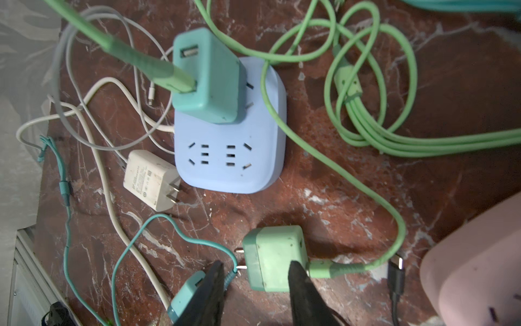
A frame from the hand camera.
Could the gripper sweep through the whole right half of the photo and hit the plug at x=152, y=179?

no

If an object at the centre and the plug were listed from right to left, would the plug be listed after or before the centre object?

after

